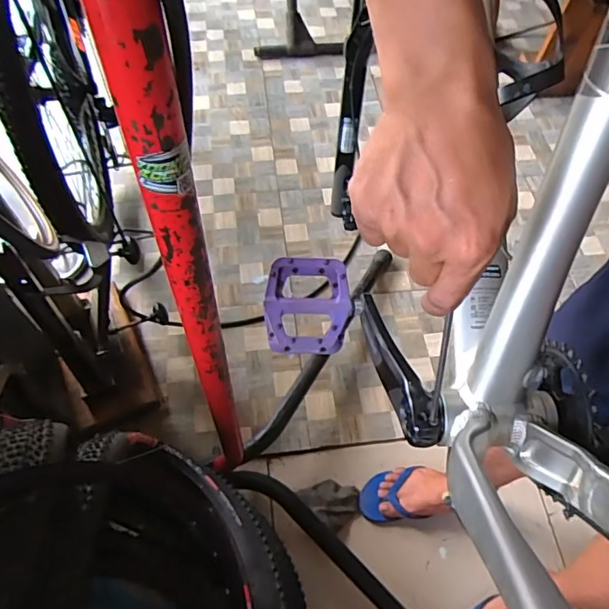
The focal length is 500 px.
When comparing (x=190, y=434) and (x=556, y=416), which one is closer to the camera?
(x=556, y=416)

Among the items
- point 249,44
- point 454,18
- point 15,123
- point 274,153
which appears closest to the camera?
point 454,18

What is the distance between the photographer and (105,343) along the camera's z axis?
44.73 inches

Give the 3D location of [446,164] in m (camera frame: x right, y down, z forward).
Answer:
(0.076, -0.075, 0.268)

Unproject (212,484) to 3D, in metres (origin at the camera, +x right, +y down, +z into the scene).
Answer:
(-0.158, 0.311, 0.862)

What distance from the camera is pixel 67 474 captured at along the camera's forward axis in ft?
1.720

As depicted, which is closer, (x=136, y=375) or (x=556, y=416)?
(x=556, y=416)

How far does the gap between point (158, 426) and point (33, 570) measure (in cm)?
67.5

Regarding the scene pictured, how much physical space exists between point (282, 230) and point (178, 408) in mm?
601

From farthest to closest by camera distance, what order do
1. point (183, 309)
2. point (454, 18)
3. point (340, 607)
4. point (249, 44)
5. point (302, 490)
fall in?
point (249, 44) → point (302, 490) → point (340, 607) → point (183, 309) → point (454, 18)

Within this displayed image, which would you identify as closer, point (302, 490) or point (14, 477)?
point (14, 477)

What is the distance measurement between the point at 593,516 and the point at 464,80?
295 mm

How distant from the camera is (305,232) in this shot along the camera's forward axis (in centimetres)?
145.4

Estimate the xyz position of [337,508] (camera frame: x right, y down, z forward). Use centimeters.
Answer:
(7.1, 43.8, 107.3)

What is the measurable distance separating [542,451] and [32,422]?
588mm

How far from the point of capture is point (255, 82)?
6.058 ft

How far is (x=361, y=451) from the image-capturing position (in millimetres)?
1162

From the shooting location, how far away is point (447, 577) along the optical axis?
1.021 m

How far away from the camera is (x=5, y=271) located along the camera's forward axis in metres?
0.820

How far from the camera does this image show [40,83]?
1.174 m

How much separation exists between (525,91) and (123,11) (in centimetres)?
29.0

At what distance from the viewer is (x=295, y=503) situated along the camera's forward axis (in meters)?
1.020

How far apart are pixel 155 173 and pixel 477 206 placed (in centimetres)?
20.1
